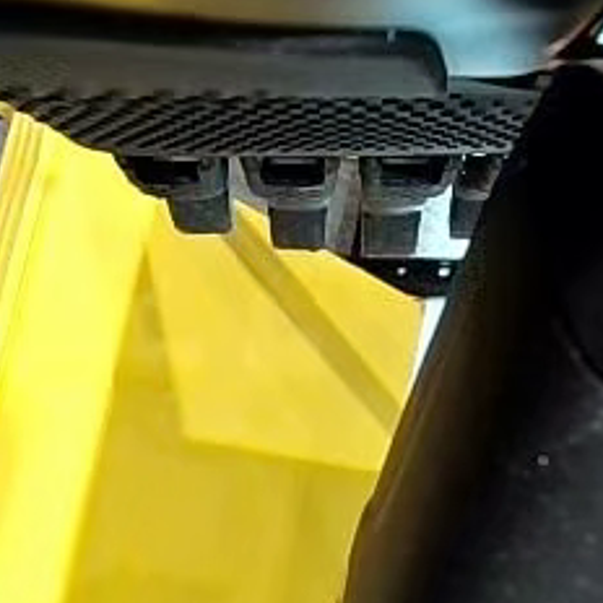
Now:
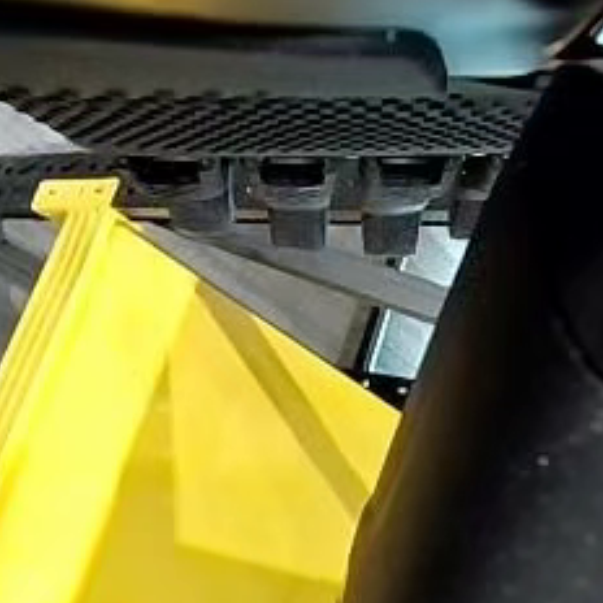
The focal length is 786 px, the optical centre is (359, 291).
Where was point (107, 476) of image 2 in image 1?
[101, 377]
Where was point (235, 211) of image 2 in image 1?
on the gripper
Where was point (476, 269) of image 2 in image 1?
on the gripper
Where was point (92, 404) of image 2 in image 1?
[73, 304]
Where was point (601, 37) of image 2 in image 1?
on the gripper
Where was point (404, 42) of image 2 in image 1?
on the gripper
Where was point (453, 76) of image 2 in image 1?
on the gripper
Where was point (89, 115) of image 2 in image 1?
on the gripper
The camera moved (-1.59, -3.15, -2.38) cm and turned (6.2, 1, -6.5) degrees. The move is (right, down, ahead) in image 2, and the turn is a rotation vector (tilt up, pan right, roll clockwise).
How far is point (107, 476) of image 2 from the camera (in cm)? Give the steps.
Same point in image 1: (101, 377)
Lens distortion: small
With the camera's turn undone = (101, 377) rotated by (-6.2, -1, 6.5) degrees = (68, 434)
Parallax in y = 434 - 476 = -42 px
Pixels from centre = 434 - 291 = 143 px
Depth = (focal length × move down - pixels from centre × move ahead) / parallax = (786 × (-3.15) - 143 × (-2.38)) / (-42) = (-2475.9 - (-340.34)) / (-42) = -2135.56 / (-42) = 50.8 cm
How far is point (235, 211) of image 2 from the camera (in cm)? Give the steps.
Same point in image 1: it moves with the camera, so can't triangulate
Depth ≈ 12.9 cm
